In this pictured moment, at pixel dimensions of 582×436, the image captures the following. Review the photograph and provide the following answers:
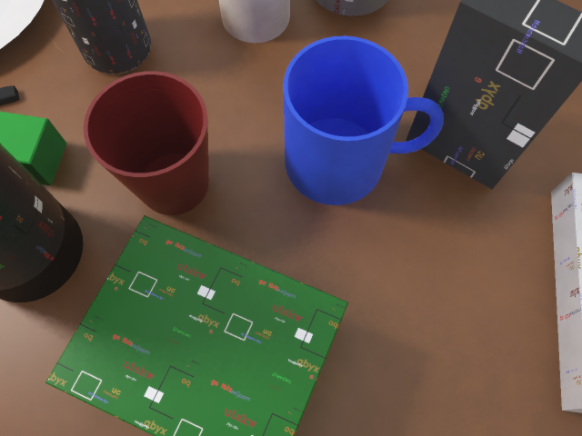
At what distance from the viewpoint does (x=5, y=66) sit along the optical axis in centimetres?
52.2

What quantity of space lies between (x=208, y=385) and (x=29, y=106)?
32.6 centimetres

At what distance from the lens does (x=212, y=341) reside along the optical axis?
13.87 inches

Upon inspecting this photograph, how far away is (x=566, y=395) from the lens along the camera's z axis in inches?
15.77

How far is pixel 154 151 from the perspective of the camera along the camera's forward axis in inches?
18.56

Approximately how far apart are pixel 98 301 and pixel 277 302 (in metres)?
0.119

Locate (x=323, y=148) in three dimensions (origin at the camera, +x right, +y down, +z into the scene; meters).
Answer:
(0.023, -0.049, 0.382)

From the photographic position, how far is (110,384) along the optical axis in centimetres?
34.2

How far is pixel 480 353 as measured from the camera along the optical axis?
1.384 ft

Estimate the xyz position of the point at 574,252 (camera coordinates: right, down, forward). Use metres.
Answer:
(0.220, 0.027, 0.417)

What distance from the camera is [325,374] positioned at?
0.416m

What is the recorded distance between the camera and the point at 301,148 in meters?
0.402

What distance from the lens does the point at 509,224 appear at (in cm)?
46.2

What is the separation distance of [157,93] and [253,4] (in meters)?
0.138

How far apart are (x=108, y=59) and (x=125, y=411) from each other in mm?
314

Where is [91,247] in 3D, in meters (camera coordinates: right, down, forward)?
(-0.167, 0.025, 0.454)

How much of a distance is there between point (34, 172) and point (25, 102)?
9.6 centimetres
